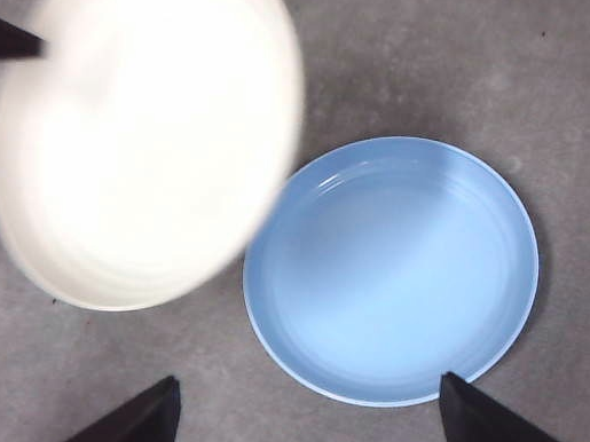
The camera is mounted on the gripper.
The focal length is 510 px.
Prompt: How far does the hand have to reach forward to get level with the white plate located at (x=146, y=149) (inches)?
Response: 7.1 in along the approach axis.

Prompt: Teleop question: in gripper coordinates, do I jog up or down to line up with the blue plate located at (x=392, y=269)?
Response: It's down.

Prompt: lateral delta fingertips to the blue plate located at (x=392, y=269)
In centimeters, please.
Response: Just about 5.9 cm right.

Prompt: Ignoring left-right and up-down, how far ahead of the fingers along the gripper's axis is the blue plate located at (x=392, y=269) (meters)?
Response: Approx. 0.241 m.

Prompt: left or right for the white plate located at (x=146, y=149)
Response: It's left for the white plate located at (x=146, y=149).

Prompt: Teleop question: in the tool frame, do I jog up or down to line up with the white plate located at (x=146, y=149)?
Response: Go up.

